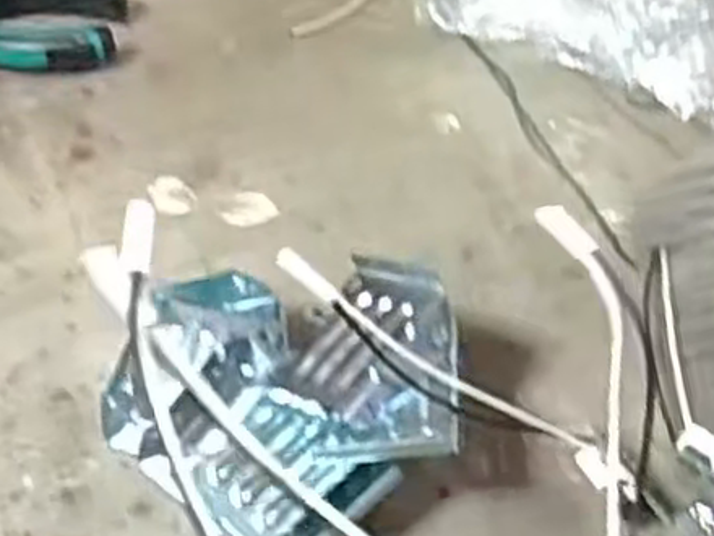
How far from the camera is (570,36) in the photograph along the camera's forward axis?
19.51 inches

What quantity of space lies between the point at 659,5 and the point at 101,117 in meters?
0.25

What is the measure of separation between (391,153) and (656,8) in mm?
123

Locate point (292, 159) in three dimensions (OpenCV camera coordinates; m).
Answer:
(-0.028, -0.047, 0.494)

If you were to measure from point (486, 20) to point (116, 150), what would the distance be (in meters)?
0.18

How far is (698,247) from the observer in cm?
42.5

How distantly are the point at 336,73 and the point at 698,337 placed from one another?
214 millimetres

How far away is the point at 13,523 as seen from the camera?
1.305ft

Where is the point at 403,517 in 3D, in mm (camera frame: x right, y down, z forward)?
(16, 87, 388)

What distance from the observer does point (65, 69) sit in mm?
532

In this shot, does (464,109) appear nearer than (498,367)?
No

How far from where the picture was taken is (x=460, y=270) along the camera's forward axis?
0.45 meters

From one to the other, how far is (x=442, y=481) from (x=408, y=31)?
0.768ft

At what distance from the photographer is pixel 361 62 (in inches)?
20.76

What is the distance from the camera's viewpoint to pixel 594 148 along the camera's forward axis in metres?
0.48

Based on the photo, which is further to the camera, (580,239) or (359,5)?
(359,5)

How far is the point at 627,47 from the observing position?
47.4 cm

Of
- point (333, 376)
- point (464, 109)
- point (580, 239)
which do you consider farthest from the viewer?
point (464, 109)

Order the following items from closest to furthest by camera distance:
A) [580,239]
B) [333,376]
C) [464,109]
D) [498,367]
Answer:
[580,239], [333,376], [498,367], [464,109]

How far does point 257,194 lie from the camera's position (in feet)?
1.56

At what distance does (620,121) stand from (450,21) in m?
0.10

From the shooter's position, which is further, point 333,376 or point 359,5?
point 359,5

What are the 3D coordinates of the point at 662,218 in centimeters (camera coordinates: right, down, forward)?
(11.9, -1.9, 43.8)
